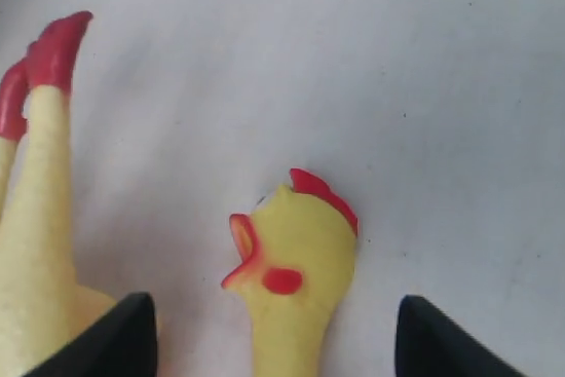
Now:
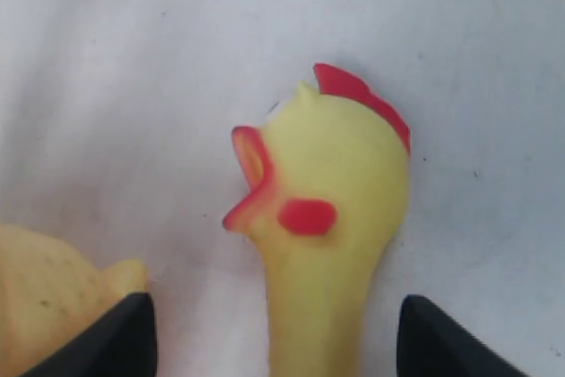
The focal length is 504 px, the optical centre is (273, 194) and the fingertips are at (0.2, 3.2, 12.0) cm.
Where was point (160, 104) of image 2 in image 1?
[172, 193]
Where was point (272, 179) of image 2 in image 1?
[259, 252]
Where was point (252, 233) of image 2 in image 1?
[242, 291]
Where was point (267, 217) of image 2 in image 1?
[254, 280]
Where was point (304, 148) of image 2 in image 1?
[282, 231]
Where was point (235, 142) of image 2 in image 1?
[232, 225]
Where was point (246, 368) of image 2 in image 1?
out of view
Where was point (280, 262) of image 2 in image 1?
[262, 314]
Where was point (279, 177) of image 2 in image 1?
[264, 250]
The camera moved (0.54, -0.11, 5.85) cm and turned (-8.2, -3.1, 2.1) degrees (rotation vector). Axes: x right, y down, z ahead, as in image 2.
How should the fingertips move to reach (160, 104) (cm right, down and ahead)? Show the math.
In image 1: (172, 193)
Lens distortion: small
With the camera's turn undone = (172, 193) rotated by (8.2, 3.1, -2.1) degrees = (198, 124)
Shift in x = 198 - 160 = 38 px
Pixels from centre = 198 - 273 = -75 px
Depth = (focal length × move right - pixels from centre × move ahead) / shift = (504 × 0.54 - (-75) × 5.85) / 38 = (272.16 - (-438.75)) / 38 = 710.91 / 38 = 18.7 cm
Right of the camera = (x - centre x) × depth / focal length = (160 - 273) × 18.7 / 504 = -4.2 cm
Down from the camera = (y - centre y) × depth / focal length = (104 - 194) × 18.7 / 504 = -3.3 cm
Offset = (right, down, depth) - fingertips = (-4.2, -3.3, 18.7) - (0.2, 3.2, 12.0) = (-4.4, -6.5, 6.7) cm
Is that point where the fingertips would close? no
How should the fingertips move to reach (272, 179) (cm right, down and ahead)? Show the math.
In image 1: (259, 252)
Lens distortion: small
With the camera's turn undone = (259, 252) rotated by (8.2, 3.1, -2.1) degrees = (287, 180)
Shift in x = 287 - 272 = 15 px
Pixels from centre = 287 - 273 = 14 px
Depth = (focal length × move right - pixels from centre × move ahead) / shift = (504 × 0.54 - 14 × 5.85) / 15 = (272.16 - 81.9) / 15 = 190.26 / 15 = 12.7 cm
Right of the camera = (x - centre x) × depth / focal length = (272 - 273) × 12.7 / 504 = 0.0 cm
Down from the camera = (y - centre y) × depth / focal length = (179 - 194) × 12.7 / 504 = -0.4 cm
Offset = (right, down, depth) - fingertips = (0.0, -0.4, 12.7) - (0.2, 3.2, 12.0) = (-0.2, -3.6, 0.7) cm
Is that point where the fingertips would close? no
